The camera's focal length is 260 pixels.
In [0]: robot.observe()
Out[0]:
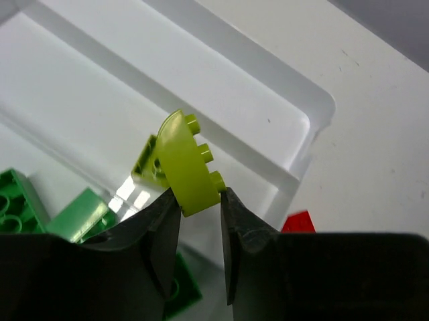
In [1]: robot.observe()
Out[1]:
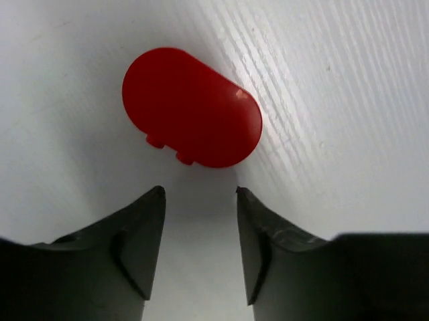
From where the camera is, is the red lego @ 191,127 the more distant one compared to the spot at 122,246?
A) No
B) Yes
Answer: B
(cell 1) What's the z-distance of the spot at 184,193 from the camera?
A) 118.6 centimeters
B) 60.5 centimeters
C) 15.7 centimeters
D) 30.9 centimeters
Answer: C
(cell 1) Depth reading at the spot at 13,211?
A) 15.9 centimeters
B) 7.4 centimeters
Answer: A
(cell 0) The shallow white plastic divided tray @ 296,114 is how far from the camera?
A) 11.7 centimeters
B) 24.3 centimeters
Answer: B
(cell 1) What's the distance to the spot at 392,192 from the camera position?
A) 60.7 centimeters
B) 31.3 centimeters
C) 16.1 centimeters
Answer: C
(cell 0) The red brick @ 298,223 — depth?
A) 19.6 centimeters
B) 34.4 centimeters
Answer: A
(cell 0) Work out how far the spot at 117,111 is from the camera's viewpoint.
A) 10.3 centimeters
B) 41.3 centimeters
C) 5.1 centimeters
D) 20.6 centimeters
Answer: D
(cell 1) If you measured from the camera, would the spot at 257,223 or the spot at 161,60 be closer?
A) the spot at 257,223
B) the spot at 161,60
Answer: A
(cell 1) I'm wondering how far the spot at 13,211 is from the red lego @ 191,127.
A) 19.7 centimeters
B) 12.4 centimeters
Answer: B
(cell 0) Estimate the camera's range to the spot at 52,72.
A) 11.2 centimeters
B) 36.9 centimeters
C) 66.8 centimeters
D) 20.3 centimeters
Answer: D
